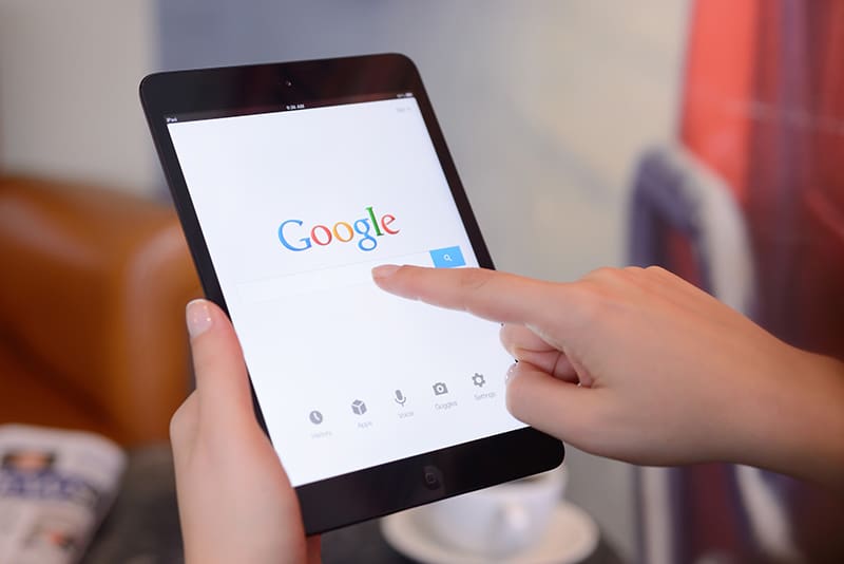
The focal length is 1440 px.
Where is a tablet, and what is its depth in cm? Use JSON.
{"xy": [313, 287], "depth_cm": 63.0}
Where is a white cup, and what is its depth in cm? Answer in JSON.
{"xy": [496, 515], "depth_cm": 79.5}
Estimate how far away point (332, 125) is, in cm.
66.5
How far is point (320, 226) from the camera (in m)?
0.64
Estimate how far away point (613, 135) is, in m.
1.07
